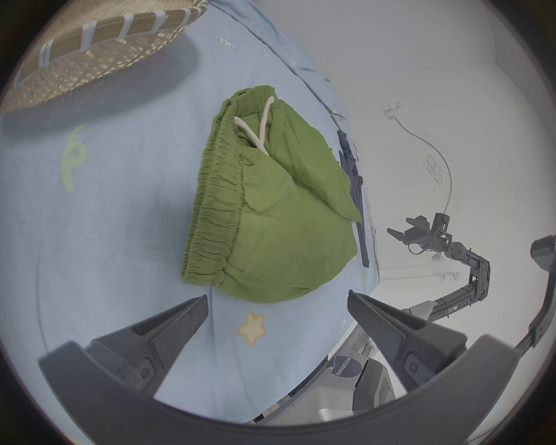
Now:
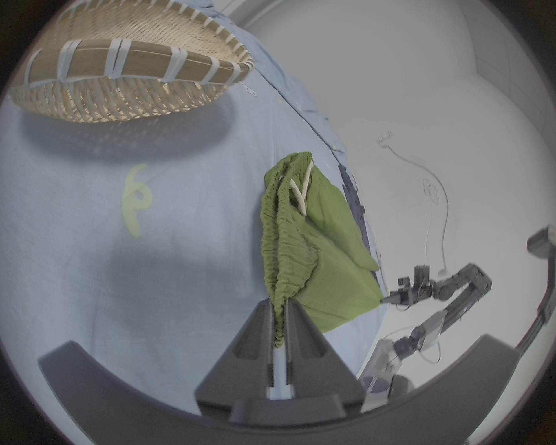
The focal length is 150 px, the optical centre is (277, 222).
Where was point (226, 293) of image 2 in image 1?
[150, 249]
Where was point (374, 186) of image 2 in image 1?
[376, 157]
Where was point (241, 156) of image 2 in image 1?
[194, 105]
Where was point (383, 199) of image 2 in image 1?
[383, 172]
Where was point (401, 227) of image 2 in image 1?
[399, 203]
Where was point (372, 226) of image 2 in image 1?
[369, 199]
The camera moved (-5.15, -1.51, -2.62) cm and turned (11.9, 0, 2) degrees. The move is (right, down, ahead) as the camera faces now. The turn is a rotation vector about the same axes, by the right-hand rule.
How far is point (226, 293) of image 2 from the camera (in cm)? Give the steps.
In image 1: (150, 249)
Lens distortion: too large to triangulate
Depth ≈ 10.8 cm
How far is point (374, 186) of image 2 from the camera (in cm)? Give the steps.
In image 1: (376, 157)
Lens distortion: too large to triangulate
Depth ≈ 109.9 cm
